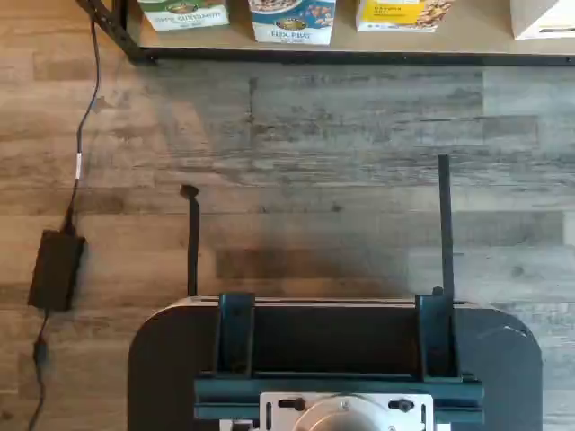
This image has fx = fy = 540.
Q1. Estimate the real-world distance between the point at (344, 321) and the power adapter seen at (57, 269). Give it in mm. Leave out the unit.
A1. 585

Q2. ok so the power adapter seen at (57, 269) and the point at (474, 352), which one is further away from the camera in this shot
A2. power adapter seen at (57, 269)

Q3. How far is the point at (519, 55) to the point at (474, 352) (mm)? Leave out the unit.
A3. 550

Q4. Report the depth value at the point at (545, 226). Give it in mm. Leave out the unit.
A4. 989

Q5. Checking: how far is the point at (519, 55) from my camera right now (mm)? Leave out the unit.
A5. 937

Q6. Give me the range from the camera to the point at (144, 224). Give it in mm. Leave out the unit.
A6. 1000

